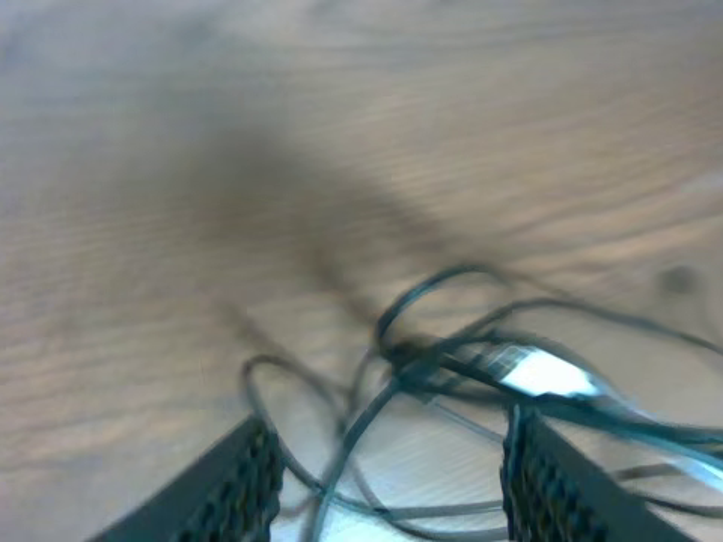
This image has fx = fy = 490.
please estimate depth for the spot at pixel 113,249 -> 11.4 inches
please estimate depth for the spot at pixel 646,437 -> 12.1 inches
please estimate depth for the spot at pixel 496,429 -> 11.6 inches
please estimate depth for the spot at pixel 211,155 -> 12.2 inches
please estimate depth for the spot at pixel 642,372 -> 12.5 inches
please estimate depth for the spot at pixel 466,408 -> 11.6 inches
